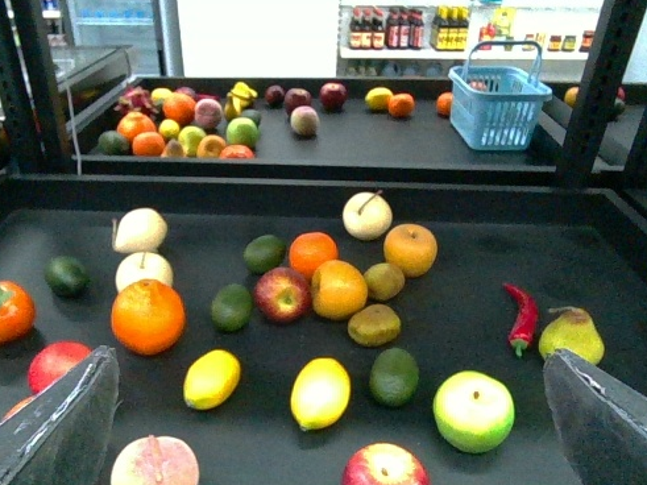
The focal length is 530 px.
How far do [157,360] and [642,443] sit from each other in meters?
0.671

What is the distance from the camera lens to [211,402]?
600mm

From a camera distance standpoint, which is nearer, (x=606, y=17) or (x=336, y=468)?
(x=336, y=468)

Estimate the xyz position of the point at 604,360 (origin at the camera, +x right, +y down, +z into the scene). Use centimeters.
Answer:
(37.7, 15.9, 73.0)

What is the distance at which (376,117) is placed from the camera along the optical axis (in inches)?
67.33

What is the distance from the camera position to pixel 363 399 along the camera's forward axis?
643 mm

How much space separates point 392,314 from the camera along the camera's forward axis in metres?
0.736

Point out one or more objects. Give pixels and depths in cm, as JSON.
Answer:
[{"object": "lemon", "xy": [320, 392], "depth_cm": 58.4}, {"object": "yellow-green apple", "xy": [472, 411], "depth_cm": 56.7}, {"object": "dark green fruit", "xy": [393, 377], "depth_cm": 62.4}, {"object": "red chili", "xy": [521, 318], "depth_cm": 77.4}, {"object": "smaller yellow-orange fruit", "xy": [212, 380], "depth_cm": 60.2}]

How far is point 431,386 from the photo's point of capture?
26.37 inches

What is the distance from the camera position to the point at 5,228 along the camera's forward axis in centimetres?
96.2

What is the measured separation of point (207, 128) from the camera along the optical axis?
154.5 cm

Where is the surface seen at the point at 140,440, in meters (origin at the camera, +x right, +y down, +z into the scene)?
(-0.177, 0.192, 0.490)

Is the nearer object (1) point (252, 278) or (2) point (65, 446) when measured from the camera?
(2) point (65, 446)

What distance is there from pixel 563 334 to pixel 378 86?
1.436 m

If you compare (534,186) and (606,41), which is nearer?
(606,41)

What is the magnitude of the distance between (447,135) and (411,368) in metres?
1.090

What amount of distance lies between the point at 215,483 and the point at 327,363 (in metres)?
0.181

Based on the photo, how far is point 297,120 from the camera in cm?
155.0
